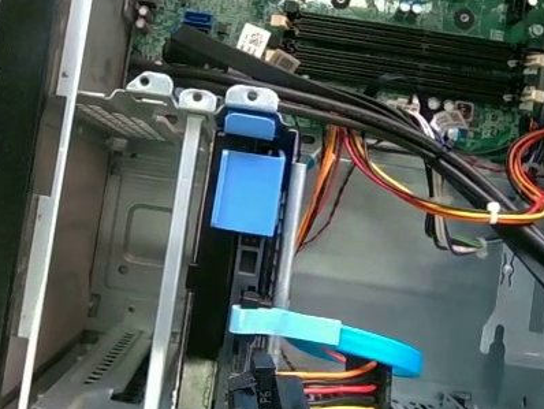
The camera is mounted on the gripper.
(1) Which is the more faraway one, the spot at [513, 271] or the spot at [536, 227]? Answer in a sentence.
Solution: Between the spot at [513, 271] and the spot at [536, 227], the one lying at greater depth is the spot at [513, 271].
(2) Identify whichever of the spot at [204, 301] and the spot at [116, 333] lies farther from the camera. Answer in a sentence.
Solution: Ranking the spot at [204, 301] and the spot at [116, 333] by depth, the farther comes out as the spot at [116, 333].
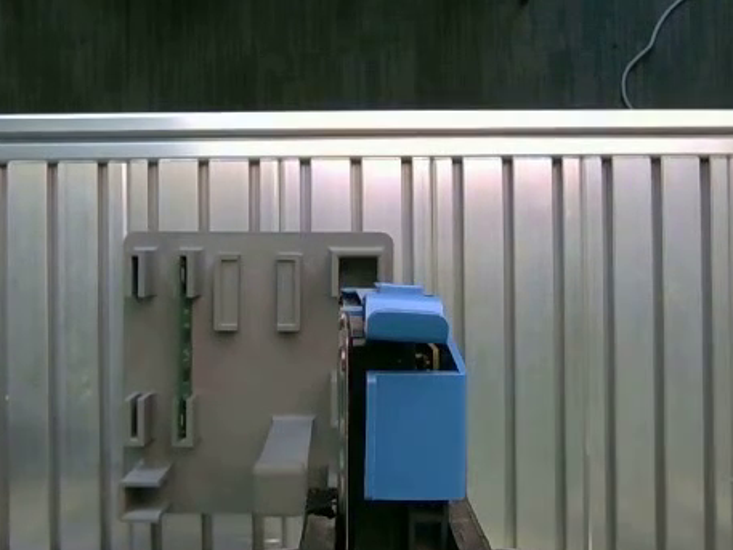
(3) Which is the more faraway one, the disk seen at [409, 409] or the spot at [711, 164]? Answer in a sentence.
Solution: Between the disk seen at [409, 409] and the spot at [711, 164], the one lying at greater depth is the spot at [711, 164].
(4) Identify whichever of the spot at [416, 340] and the grey fixture plate seen at [255, 387] lies farther from the camera. Answer in a sentence.
Solution: Ranking the spot at [416, 340] and the grey fixture plate seen at [255, 387] by depth, the farther comes out as the grey fixture plate seen at [255, 387].
